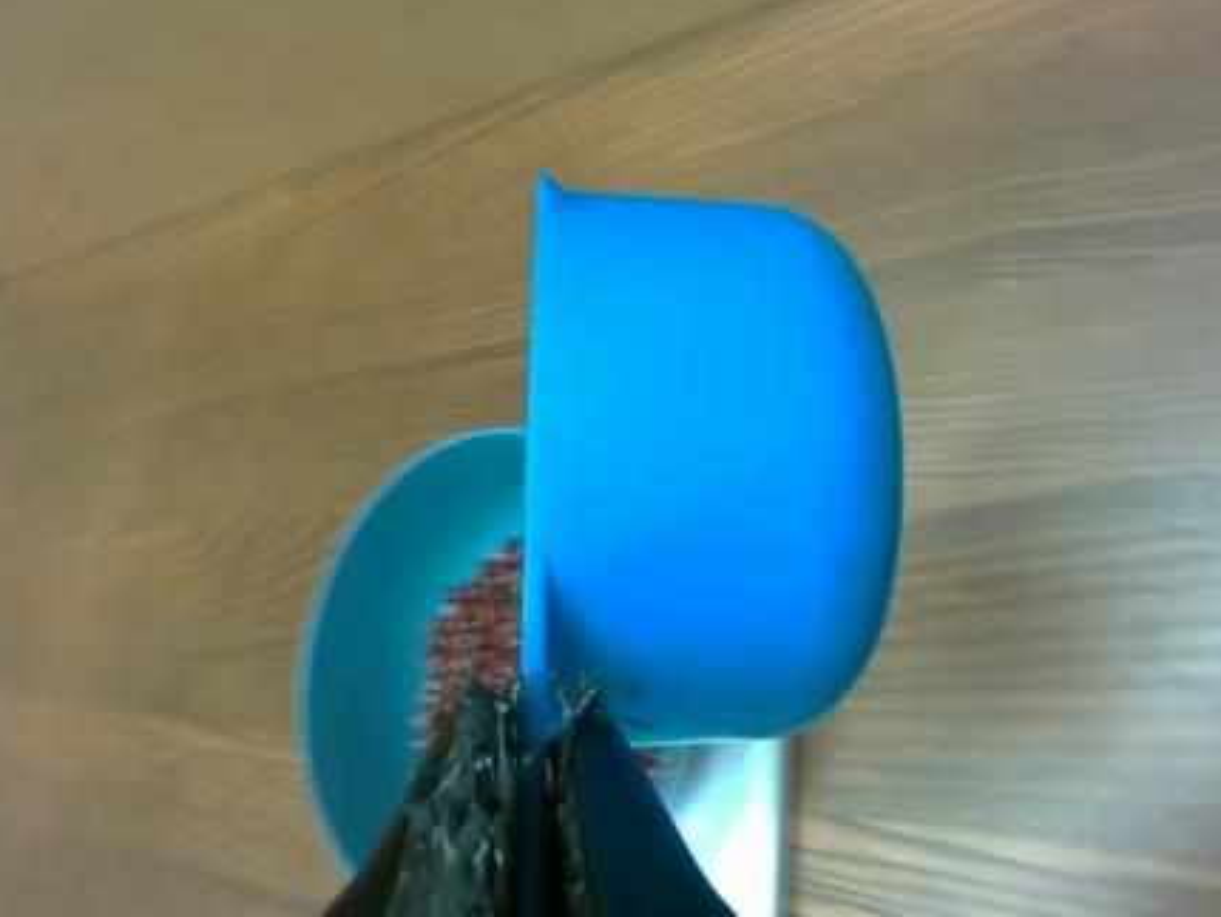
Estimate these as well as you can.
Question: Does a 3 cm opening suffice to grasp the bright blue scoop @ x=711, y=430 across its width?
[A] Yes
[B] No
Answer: [B]

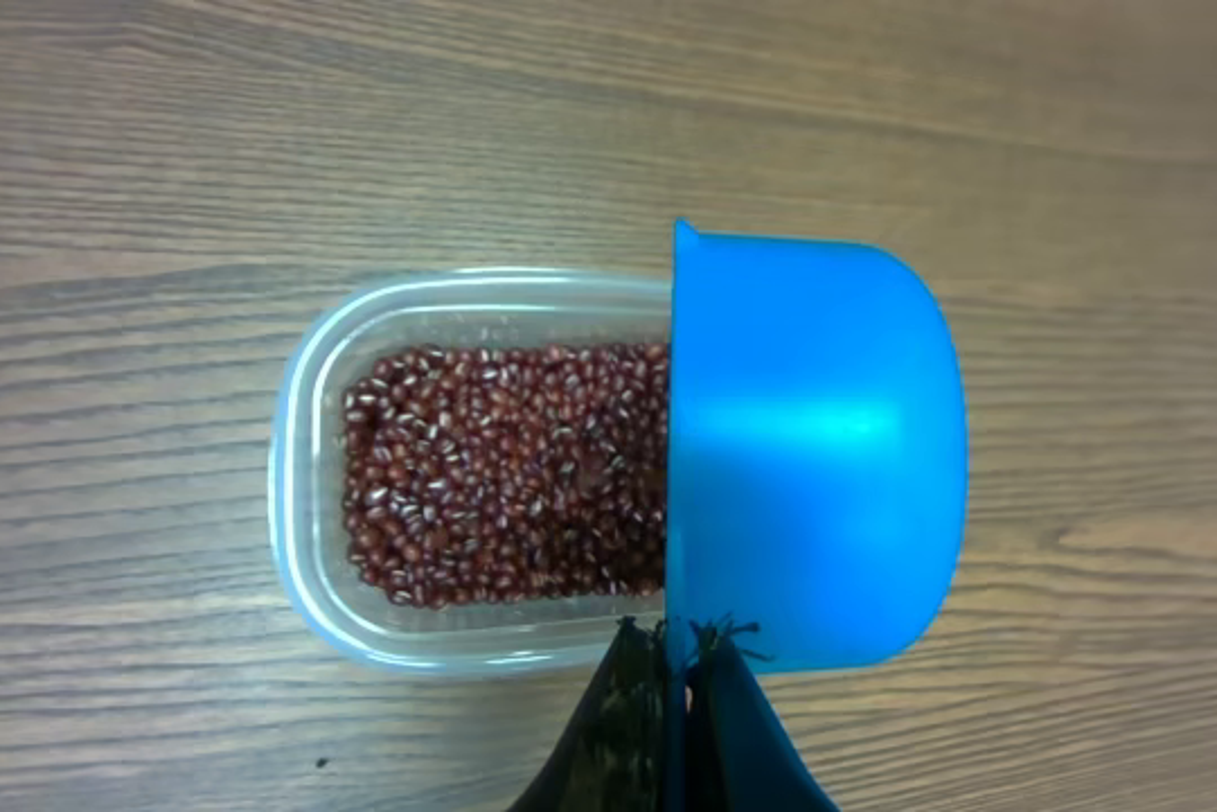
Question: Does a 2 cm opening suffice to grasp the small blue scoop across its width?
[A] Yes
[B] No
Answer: [B]

